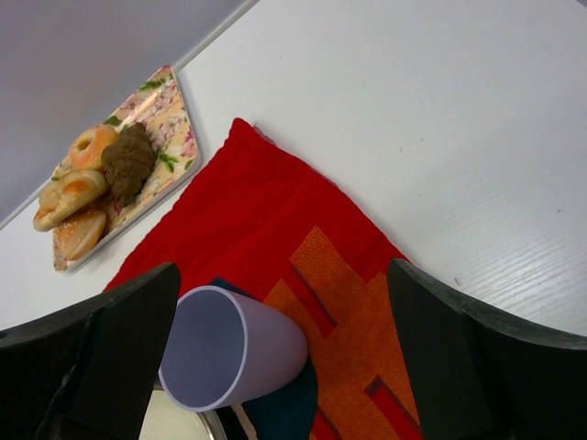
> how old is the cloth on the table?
Can't tell its age from the photo.
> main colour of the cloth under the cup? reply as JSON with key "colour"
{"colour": "red"}
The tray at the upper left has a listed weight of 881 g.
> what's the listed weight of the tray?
881 g
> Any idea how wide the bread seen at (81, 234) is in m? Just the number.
0.050
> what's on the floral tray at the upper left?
bread rolls or pastries
